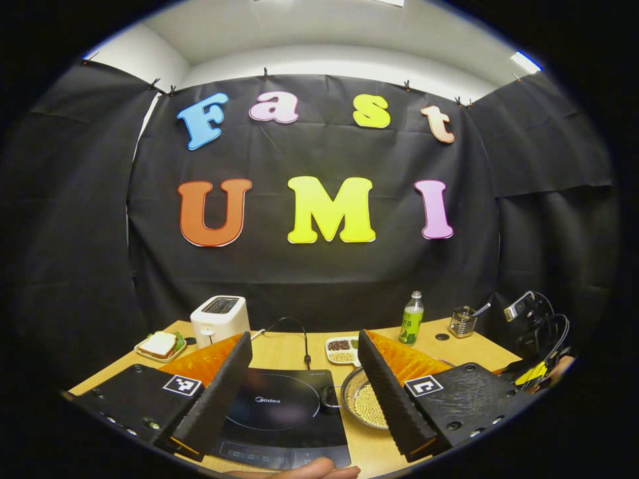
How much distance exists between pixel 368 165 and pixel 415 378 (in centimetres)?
91.6

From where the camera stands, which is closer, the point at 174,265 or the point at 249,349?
the point at 249,349

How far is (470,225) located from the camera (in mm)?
854

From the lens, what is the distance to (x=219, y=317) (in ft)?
1.551

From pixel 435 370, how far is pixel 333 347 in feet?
1.881

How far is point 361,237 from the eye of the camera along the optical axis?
0.823 meters

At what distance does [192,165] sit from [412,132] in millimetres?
1070

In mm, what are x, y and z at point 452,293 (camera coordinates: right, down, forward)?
(611, 274, 810)

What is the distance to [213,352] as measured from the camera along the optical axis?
0.104 meters

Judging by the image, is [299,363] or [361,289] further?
[361,289]

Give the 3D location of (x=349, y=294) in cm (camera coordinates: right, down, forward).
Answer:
(11.6, 24.1, 79.5)

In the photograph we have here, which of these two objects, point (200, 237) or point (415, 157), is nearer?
point (200, 237)

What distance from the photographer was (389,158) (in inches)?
34.31

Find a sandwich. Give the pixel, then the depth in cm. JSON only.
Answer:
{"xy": [158, 344], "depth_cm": 40.0}

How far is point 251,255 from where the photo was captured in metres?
0.786

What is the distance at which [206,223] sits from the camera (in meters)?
0.768

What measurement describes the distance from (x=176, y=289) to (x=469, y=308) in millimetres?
1157

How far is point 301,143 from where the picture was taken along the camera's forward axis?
2.714ft
